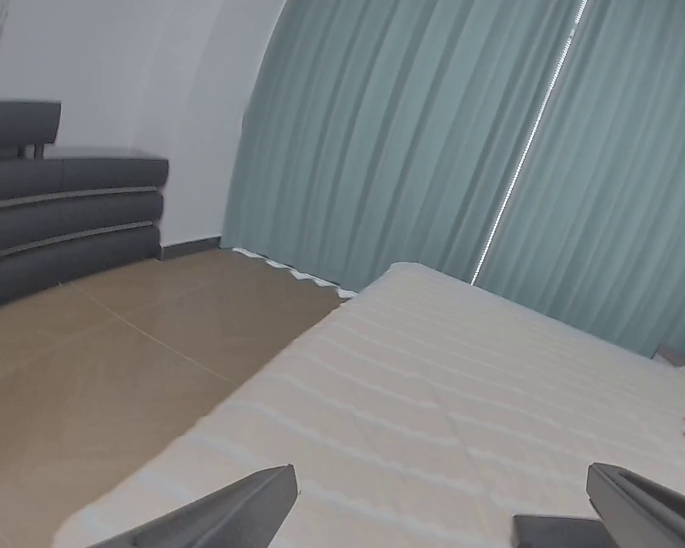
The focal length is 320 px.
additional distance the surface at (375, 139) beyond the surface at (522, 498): 1.5 meters
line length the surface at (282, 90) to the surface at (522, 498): 2.2 meters
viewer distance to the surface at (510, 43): 1.4 meters
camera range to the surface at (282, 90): 1.9 meters
